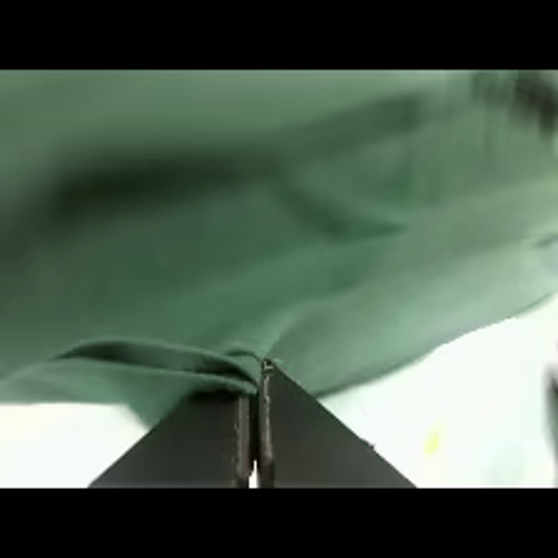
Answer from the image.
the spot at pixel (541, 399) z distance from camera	64.9 cm
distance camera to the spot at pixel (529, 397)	62.5 cm
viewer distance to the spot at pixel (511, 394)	59.6 cm
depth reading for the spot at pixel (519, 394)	60.8 cm
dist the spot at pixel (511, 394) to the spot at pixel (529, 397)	4.3 cm
